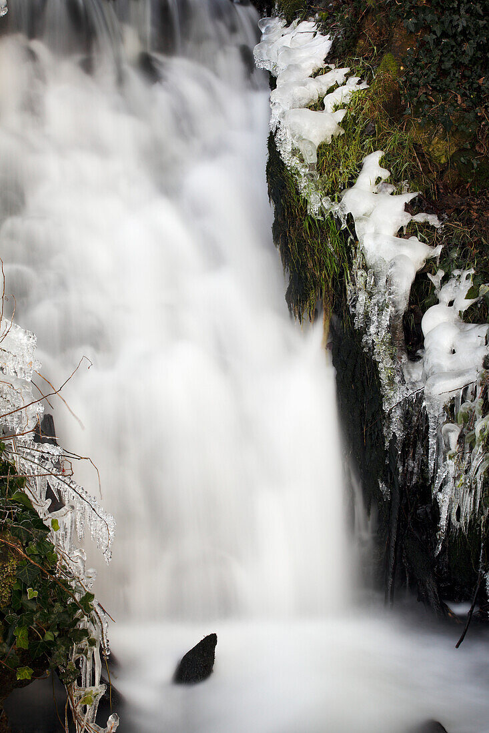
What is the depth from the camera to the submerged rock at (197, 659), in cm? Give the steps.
Opposite edges: (215, 633), (180, 685)
Physical size parallel to the image plane ≈ 31.8 cm
Size in pixels = √((215 - 180)² + (685 - 633)²) = 63 px
Focal length ≈ 580 px
Depth = focal length × physical size / size in pixels = 580 × 31.8 / 63 = 292.8 cm
